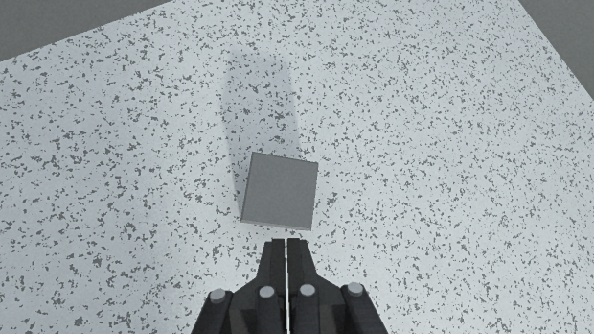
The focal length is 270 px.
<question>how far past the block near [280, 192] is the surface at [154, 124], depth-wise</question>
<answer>about 0.040m</answer>
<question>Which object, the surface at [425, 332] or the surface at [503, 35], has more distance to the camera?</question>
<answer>the surface at [503, 35]</answer>
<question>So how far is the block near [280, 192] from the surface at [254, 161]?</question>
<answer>about 0.027m</answer>
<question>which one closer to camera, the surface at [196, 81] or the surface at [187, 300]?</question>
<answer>the surface at [187, 300]</answer>
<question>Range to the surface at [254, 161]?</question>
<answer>about 0.184m</answer>
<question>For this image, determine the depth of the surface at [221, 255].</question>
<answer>about 0.213m</answer>
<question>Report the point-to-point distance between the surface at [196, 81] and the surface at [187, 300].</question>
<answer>about 0.180m</answer>
